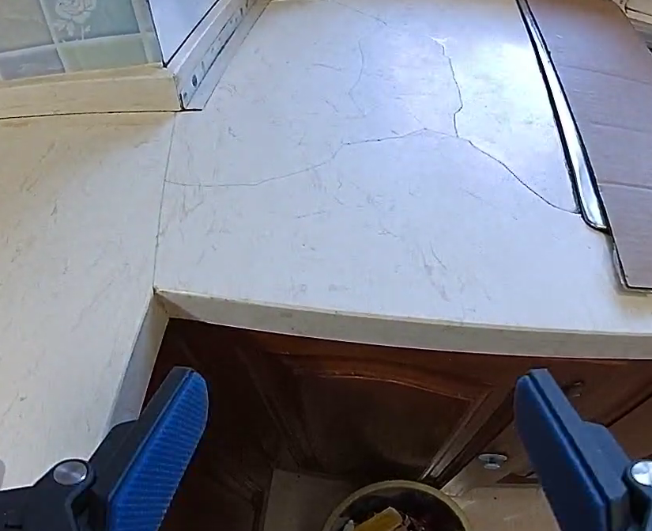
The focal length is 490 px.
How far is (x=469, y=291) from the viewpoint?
1.033ft

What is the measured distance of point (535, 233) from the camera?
1.117 ft

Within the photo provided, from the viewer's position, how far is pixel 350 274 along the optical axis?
1.078 feet

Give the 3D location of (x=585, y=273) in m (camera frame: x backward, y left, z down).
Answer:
(-0.315, -0.186, 0.007)

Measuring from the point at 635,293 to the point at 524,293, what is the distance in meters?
0.089

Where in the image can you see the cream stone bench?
(344,184)

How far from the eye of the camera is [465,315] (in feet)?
0.998

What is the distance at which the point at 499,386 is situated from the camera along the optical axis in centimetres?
38.3

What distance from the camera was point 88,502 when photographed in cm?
7.9

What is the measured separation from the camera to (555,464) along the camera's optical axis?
9.0 cm

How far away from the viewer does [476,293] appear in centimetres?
31.3

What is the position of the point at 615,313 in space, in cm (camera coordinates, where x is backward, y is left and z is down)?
(-29.3, -19.8, 3.5)
